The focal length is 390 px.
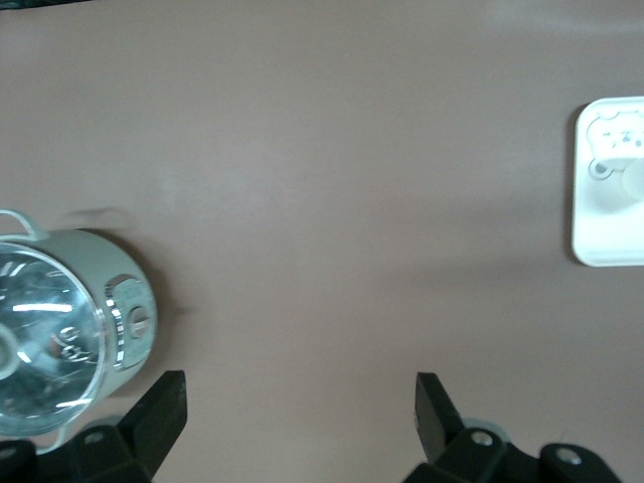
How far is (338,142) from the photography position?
543 millimetres

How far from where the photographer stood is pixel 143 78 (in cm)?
55.0

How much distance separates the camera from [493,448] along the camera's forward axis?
10.0 centimetres

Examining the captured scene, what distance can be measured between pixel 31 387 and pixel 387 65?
64.8cm

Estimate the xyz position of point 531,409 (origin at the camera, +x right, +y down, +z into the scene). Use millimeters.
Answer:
(304, 240, 568)

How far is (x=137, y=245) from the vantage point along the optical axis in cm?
57.9

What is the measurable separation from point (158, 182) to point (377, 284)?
35.1 centimetres

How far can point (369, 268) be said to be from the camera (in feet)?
1.838

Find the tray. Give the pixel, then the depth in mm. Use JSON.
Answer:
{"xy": [605, 242], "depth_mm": 531}

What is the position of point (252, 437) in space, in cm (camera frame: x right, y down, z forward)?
(-11.4, 29.7, 60.3)

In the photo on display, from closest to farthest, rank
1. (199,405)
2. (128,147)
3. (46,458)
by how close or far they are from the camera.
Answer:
(46,458) < (128,147) < (199,405)

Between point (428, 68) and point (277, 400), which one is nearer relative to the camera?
point (428, 68)

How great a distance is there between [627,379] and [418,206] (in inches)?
15.40

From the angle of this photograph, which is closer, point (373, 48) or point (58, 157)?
point (373, 48)

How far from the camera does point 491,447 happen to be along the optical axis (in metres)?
0.100

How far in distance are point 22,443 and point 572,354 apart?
2.089 ft

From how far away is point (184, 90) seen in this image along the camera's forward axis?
0.548 m

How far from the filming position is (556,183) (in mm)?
531
